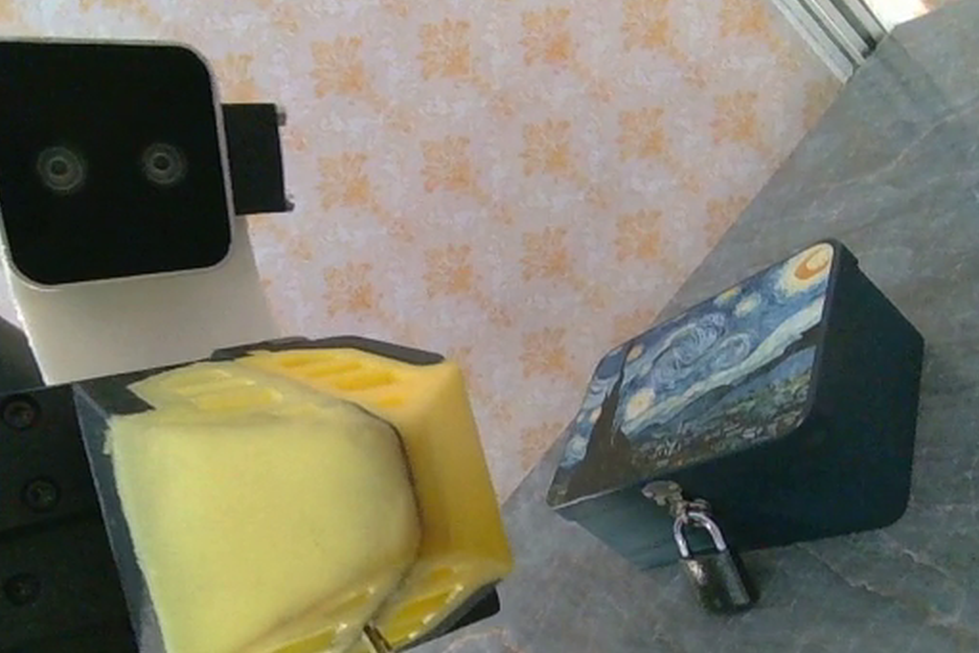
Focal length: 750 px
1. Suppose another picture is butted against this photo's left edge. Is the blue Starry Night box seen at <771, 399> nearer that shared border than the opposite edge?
no
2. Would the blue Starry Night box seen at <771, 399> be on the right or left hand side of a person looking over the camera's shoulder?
right
